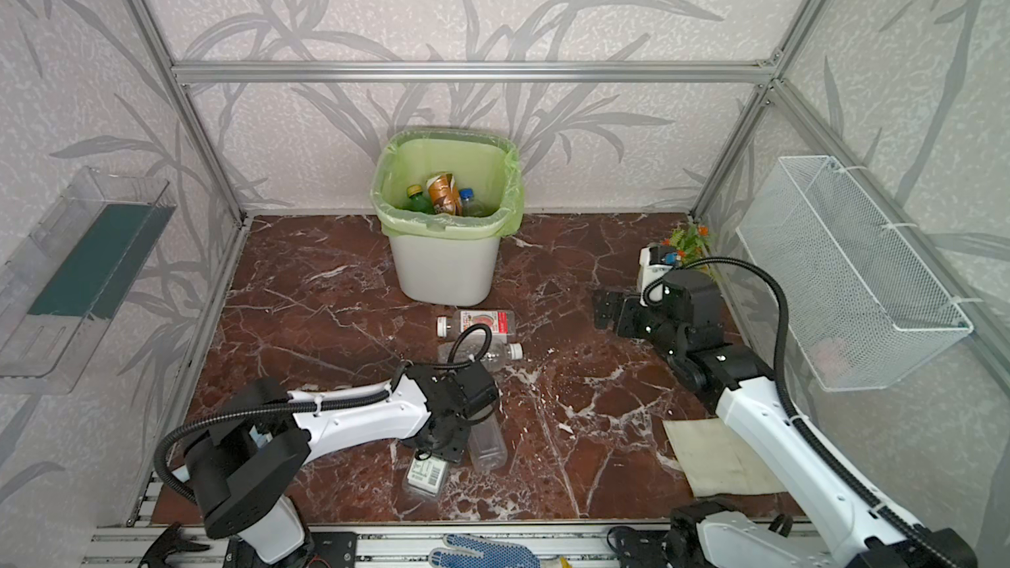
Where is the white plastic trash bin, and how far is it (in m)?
(434, 272), 0.982 m
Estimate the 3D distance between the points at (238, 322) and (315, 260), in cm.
21.7
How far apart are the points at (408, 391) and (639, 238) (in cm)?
82.5
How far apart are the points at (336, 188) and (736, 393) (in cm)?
97.3
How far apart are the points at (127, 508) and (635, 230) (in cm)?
120.2
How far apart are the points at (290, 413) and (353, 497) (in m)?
0.424
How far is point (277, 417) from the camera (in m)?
0.491
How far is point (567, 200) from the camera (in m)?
1.271
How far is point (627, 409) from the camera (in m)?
0.926
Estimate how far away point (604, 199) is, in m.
1.272
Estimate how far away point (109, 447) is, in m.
0.814
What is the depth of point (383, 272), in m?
1.129
